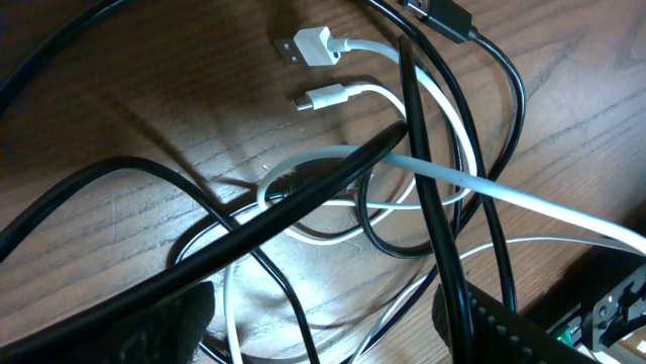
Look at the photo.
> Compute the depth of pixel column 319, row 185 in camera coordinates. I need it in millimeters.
about 74mm
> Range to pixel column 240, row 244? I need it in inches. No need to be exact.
about 3in
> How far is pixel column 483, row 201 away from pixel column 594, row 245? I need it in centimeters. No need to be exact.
about 17cm
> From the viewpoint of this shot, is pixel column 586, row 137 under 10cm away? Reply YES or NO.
NO
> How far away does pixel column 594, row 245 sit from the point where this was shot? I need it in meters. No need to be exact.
about 0.29m
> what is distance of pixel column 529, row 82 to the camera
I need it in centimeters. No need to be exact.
about 20cm
